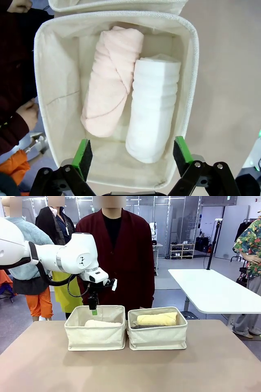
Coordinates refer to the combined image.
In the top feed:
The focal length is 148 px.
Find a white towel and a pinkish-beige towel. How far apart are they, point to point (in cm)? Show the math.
White towel: pixel (153, 106), depth ≈ 24.6 cm
Pinkish-beige towel: pixel (112, 78), depth ≈ 24.4 cm
Difference across the image ≈ 8.3 cm
Depth difference = 24.6 - 24.4 = 0.2 cm
Distance = √(difference across the image² + depth difference²) = √(8.3² + 0.2²) = 8.3 cm
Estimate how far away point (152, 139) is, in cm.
26.5
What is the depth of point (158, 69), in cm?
22.1
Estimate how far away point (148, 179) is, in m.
0.259
